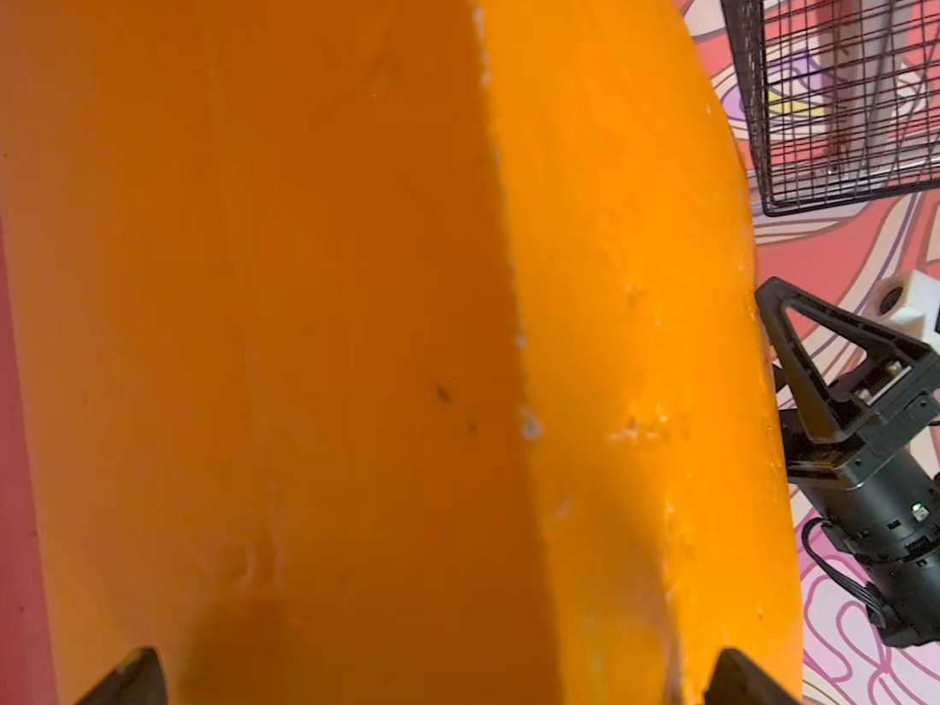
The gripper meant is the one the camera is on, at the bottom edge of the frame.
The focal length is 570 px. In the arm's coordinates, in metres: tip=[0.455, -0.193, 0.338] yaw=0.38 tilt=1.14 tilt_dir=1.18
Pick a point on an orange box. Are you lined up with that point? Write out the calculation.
Orange box: at (314, 294)
Going straight down, the gripper lands at: (9, 602)
Offset right in the picture ≈ -0.034 m (as if seen from straight overhead; perspective puts the point's pixel right of the landing spot)
Offset up in the picture ≈ 0.052 m
Picture right, in the arm's axes = (cos(yaw), sin(yaw)) = (cos(0.38), sin(0.38)) = (0.929, 0.371)
Picture up, in the arm's axes = (-sin(yaw), cos(yaw)) = (-0.371, 0.929)
Move = offset right · picture right + offset up · picture up = -0.034 · (0.929, 0.371) + 0.052 · (-0.371, 0.929) = (-0.051, 0.036) m
Goal = tip + move = (0.455, -0.193) + (-0.051, 0.036) = (0.404, -0.157) m
Distance to move = √((-0.051)² + 0.036²) = 0.062 m
Lined up (within 0.02 m)? 0.062 ≥ 0.02, so no
